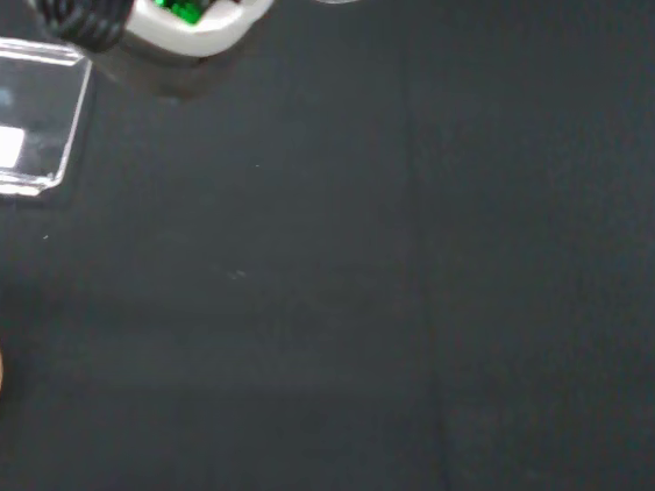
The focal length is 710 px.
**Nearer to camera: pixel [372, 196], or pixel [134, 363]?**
Pixel [134, 363].

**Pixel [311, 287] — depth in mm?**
365 millimeters.

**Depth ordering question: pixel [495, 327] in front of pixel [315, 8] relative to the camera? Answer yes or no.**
Yes.

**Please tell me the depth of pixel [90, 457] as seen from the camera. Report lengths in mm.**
310 millimeters.

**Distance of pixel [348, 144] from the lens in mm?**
422 millimeters.

